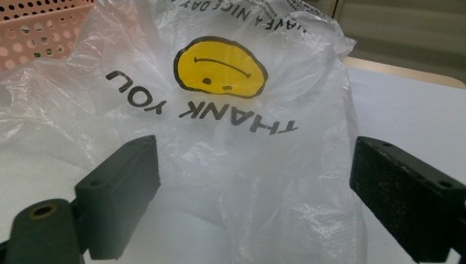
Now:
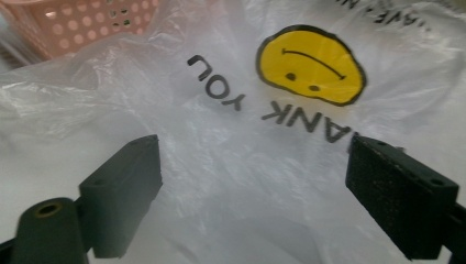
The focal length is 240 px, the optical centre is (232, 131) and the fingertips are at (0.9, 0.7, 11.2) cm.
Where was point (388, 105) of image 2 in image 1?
[283, 91]
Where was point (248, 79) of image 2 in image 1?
[170, 88]
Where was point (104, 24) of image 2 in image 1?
[23, 54]
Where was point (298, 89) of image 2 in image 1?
[212, 90]
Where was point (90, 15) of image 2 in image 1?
[6, 46]
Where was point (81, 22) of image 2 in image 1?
out of view
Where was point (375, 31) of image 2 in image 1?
[267, 36]
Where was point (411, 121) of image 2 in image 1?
[301, 100]
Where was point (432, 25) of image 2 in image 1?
[307, 28]
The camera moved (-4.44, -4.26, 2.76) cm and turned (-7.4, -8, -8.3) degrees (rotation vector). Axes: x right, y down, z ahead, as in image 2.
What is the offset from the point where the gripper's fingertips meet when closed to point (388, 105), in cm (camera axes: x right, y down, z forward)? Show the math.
In image 1: (283, 91)
Lens distortion: small
Corrected for the turn = (283, 91) rotated by (7.4, 8, 8.3) degrees = (329, 67)
Disparity in x = 329 - 388 = -59 px
Pixels from centre = 329 - 232 = 97 px
Depth = (focal length * move right - pixels from centre * move ahead) / disparity = (240 * (-4.44) - 97 * 2.76) / (-59) = (-1065.6 - 267.72) / (-59) = -1333.32 / (-59) = 22.6 cm
Right of the camera = (x - centre x) * depth / focal length = (388 - 232) * 22.6 / 240 = 14.7 cm
Down from the camera = (y - centre y) * depth / focal length = (105 - 131) * 22.6 / 240 = -2.4 cm
Offset = (right, down, depth) - fingertips = (14.7, -2.4, 22.6) - (0.9, 0.7, 11.2) = (13.8, -3.1, 11.4) cm
Between the fingers? no
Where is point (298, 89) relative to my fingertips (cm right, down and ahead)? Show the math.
In image 1: (212, 90)
Lens distortion: small
Corrected for the turn = (212, 90) rotated by (7.4, 8, 8.3) degrees = (254, 57)
Disparity in x = 254 - 298 = -44 px
Pixels from centre = 254 - 232 = 22 px
Depth = (focal length * move right - pixels from centre * move ahead) / disparity = (240 * (-4.44) - 22 * 2.76) / (-44) = (-1065.6 - 60.72) / (-44) = -1126.32 / (-44) = 25.6 cm
Right of the camera = (x - centre x) * depth / focal length = (298 - 232) * 25.6 / 240 = 7.0 cm
Down from the camera = (y - centre y) * depth / focal length = (89 - 131) * 25.6 / 240 = -4.5 cm
Offset = (right, down, depth) - fingertips = (7.0, -4.5, 25.6) - (0.9, 0.7, 11.2) = (6.1, -5.2, 14.4) cm
Between the fingers? no
